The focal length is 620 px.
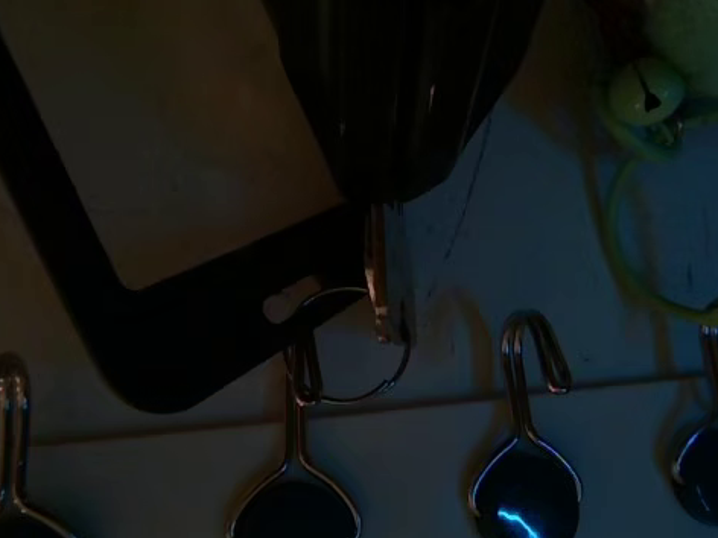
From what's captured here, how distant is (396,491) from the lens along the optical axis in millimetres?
118

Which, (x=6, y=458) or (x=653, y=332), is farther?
(x=653, y=332)

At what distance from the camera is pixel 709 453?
136 mm

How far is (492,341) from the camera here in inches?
5.03

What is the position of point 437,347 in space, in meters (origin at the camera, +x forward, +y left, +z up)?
(0.124, -0.015, -0.015)

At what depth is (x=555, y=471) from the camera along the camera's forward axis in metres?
0.126

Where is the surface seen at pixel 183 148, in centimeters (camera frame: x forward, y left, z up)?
(10.4, 3.0, 2.1)

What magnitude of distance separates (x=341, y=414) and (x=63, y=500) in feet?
0.162

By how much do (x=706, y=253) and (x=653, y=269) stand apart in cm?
1.5

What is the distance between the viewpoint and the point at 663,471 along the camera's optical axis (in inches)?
5.29

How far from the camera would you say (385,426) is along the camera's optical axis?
118mm

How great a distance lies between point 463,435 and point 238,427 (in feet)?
0.146

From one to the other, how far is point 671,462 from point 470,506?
0.047 m

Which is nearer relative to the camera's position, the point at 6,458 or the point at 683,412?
the point at 6,458

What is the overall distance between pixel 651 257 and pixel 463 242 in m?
0.046

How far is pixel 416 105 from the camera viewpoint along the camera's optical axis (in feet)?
0.238

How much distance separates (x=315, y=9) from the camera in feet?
0.211

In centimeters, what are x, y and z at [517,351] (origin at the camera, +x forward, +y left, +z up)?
(12.7, -3.2, -1.7)

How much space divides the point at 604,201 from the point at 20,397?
120mm

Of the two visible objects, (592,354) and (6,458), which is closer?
(6,458)

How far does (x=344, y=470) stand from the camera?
115 mm
